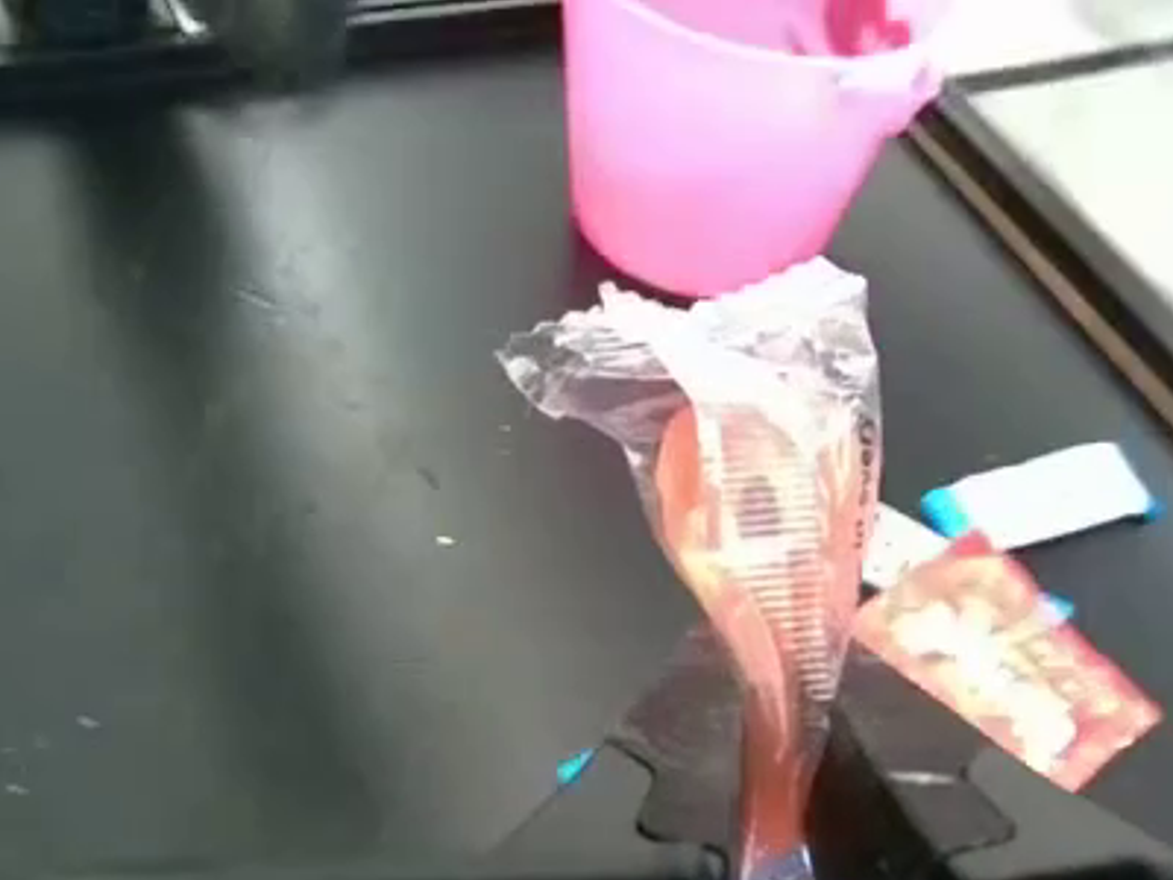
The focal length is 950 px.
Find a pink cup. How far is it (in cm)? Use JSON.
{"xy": [719, 130], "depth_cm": 31.8}
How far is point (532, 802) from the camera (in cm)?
26.9
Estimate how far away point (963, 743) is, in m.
0.075
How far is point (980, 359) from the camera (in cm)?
40.3
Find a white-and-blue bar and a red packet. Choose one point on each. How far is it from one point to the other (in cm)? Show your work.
White-and-blue bar: at (1045, 500), depth: about 35.2 cm
Red packet: at (1001, 658), depth: about 30.4 cm
Difference across the image: about 6.1 cm
Depth difference = 35.2 - 30.4 = 4.8 cm
Distance = sqrt(difference across the image^2 + depth difference^2) = sqrt(6.1^2 + 4.8^2) = 7.8 cm
